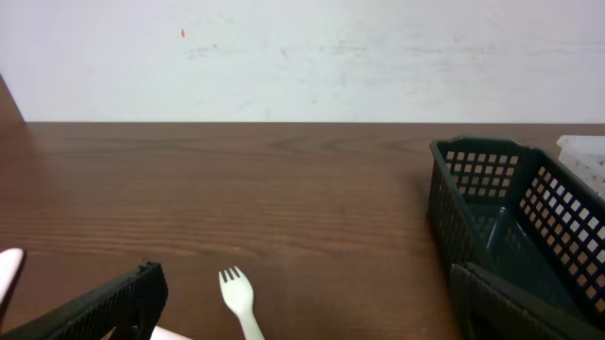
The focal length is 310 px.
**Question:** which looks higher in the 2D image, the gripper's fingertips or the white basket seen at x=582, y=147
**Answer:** The white basket seen at x=582, y=147.

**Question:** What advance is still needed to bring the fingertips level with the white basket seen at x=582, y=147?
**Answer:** 10.7 inches.

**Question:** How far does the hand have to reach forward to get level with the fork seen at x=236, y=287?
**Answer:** 5.2 inches.

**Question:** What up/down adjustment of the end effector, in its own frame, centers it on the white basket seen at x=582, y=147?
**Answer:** Down: 2.6 inches.

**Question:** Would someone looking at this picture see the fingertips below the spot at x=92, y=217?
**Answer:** Yes.

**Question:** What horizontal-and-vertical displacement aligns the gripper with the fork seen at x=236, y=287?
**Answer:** Left: 2.4 inches; down: 5.7 inches.

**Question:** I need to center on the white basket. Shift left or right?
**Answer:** Right.

